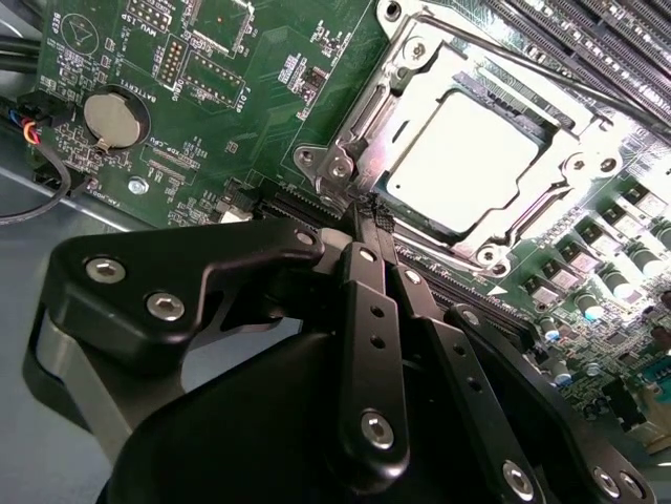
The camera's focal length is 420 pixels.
Camera-wise, the spot at <139, 310> or the spot at <362, 170>, which is closer?
[A] the spot at <139, 310> [B] the spot at <362, 170>

[A] the spot at <139, 310>

What distance separates the spot at <520, 433> from the camera?
[A] 0.140 metres [B] 0.095 metres

[B] 0.095 metres

Give me the range from the camera to the cpu cover at <361, 116>.
[A] 0.347 metres [B] 0.220 metres [C] 0.088 metres [D] 0.139 metres

[D] 0.139 metres

Which sits further from the lens, the spot at <346, 257> or the green board at <226, 105>?
[A] the spot at <346, 257> [B] the green board at <226, 105>

[B] the green board at <226, 105>

